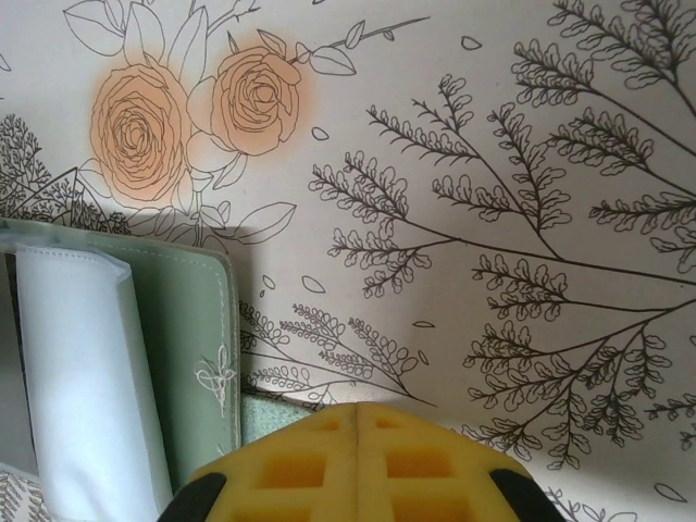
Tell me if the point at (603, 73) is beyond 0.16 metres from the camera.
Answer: No
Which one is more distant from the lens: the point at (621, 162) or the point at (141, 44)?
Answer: The point at (141, 44)
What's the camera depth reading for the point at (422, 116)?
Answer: Approx. 0.091 metres
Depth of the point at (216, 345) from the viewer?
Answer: Approx. 0.110 metres
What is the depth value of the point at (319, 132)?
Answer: Approx. 0.100 metres
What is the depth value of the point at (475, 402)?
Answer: Approx. 0.096 metres
